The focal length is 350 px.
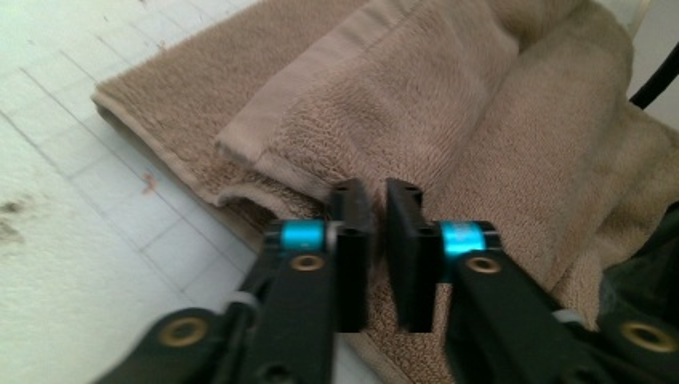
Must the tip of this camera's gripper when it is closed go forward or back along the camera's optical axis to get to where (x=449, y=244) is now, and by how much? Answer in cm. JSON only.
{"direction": "back", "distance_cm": 3.5}

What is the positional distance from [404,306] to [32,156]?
0.542ft

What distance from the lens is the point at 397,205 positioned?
3.62 inches

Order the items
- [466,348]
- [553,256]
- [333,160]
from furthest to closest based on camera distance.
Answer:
[553,256]
[333,160]
[466,348]

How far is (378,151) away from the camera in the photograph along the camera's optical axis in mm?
130

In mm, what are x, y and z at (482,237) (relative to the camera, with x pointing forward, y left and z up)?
(80, -33, -10)

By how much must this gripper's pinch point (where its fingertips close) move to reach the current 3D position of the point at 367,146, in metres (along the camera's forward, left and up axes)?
(0.015, -0.001, 0.024)

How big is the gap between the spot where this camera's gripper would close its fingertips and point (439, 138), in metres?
0.056

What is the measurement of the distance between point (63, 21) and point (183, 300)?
17.5cm

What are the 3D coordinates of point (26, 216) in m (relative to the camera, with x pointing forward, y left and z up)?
(0.133, 0.121, -0.010)

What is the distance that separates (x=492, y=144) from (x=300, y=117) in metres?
0.117

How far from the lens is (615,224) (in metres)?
0.181

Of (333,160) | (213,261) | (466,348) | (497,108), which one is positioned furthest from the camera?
(497,108)

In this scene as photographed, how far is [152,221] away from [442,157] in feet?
0.397

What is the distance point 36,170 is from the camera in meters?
0.144

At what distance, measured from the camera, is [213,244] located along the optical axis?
0.141 meters

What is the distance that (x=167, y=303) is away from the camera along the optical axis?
0.416ft

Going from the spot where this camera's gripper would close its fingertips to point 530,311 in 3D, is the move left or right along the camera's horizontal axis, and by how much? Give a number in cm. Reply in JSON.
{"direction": "right", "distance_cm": 2.2}

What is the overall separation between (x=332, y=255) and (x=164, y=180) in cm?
11.1

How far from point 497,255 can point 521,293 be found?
0.53 inches

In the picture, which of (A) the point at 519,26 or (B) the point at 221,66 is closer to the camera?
(B) the point at 221,66

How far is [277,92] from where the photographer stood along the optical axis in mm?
131

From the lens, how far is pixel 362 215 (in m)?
0.085

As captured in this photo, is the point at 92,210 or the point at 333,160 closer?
the point at 333,160

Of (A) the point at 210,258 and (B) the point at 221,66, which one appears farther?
(B) the point at 221,66

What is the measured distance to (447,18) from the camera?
173 millimetres

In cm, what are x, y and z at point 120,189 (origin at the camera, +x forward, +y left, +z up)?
(14.6, 9.2, 0.1)
